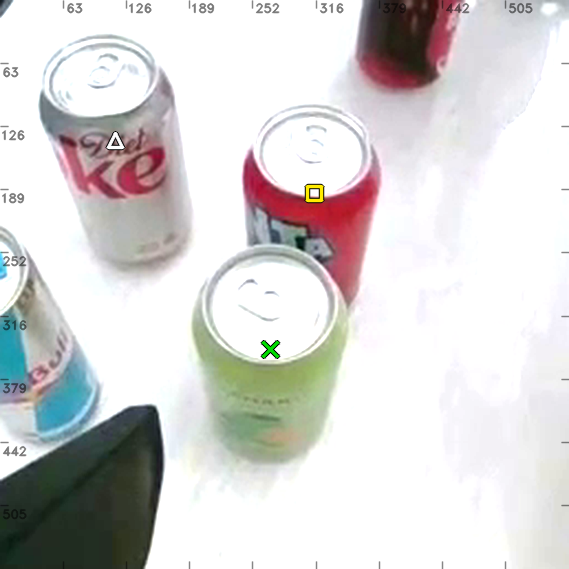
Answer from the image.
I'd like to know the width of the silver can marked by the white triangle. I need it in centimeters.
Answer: My estimate is 6.2 cm.
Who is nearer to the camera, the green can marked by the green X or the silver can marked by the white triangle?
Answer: Closer: the green can
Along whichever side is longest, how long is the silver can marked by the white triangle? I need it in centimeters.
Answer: 12.7 cm end to end.
